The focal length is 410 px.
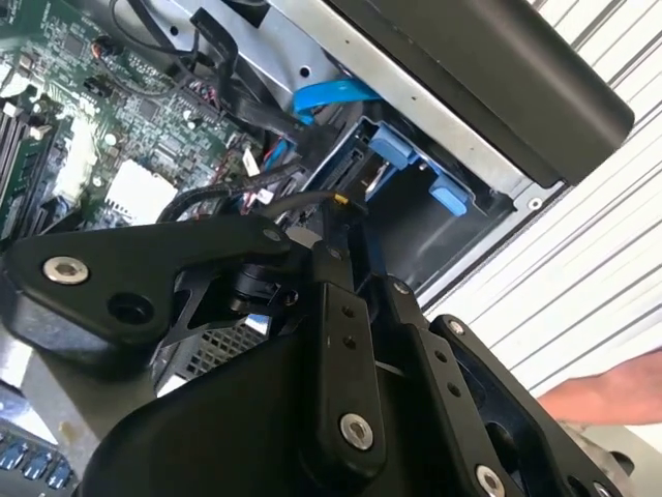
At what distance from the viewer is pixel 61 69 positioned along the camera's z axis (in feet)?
0.95

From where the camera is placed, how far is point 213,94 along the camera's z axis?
11.12 inches

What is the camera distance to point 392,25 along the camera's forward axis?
12.7cm

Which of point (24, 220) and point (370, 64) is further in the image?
point (24, 220)

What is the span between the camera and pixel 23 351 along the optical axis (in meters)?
0.07

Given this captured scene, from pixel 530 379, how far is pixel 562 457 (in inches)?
15.29

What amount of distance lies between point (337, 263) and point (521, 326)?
1.071 feet

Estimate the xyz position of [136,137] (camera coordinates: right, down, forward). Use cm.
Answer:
(-14.7, -8.3, 30.9)

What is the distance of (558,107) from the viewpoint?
0.447ft

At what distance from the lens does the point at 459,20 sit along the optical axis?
126 mm

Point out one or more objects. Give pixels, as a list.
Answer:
- disk wire [300,200]

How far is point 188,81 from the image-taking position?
0.28 meters

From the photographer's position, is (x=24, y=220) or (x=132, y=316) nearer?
(x=132, y=316)

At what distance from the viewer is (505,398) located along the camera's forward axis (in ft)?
0.32

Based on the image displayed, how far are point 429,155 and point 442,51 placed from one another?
0.137 feet

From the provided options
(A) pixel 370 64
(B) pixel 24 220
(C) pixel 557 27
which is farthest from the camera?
(B) pixel 24 220

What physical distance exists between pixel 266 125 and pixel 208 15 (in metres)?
0.07

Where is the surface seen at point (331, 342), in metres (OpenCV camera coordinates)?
(0.000, 0.019, 0.083)
